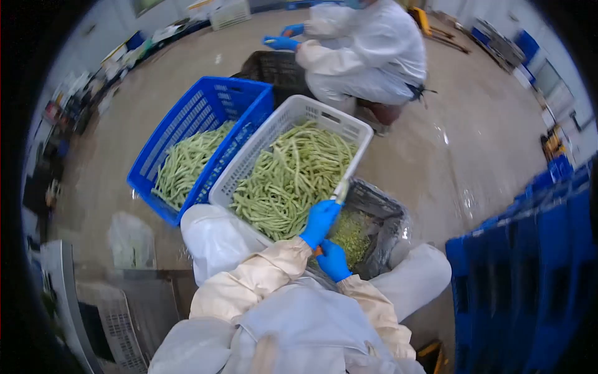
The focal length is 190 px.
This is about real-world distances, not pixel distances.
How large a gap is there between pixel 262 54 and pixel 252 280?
118.0 cm

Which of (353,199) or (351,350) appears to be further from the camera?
(353,199)

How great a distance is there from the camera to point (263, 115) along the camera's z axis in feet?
2.271

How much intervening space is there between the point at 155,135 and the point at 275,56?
767 millimetres

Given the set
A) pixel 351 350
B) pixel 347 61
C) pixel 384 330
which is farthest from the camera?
pixel 347 61

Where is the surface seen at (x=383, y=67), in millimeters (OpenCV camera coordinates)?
(262, -495, 563)

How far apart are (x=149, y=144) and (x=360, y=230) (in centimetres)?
104.2

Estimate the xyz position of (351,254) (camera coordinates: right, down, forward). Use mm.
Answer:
(159, 228, 768)

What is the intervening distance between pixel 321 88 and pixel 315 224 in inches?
20.68

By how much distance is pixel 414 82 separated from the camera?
2.023 ft

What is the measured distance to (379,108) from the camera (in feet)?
2.595

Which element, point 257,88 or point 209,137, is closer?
point 257,88

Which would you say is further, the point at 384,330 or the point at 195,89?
the point at 195,89

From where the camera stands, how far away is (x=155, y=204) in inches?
26.06

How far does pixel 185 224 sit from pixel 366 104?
2.948 feet

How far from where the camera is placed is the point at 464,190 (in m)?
0.811

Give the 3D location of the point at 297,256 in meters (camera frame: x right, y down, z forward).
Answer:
(-0.033, 0.119, 0.387)

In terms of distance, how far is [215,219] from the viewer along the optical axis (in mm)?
479

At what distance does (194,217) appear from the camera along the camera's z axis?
44.1cm

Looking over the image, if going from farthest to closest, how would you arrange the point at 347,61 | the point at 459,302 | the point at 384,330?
the point at 459,302 → the point at 347,61 → the point at 384,330

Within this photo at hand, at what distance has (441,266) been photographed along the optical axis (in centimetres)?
39.2

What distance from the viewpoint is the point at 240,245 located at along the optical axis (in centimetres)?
46.9

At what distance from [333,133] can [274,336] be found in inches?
29.75
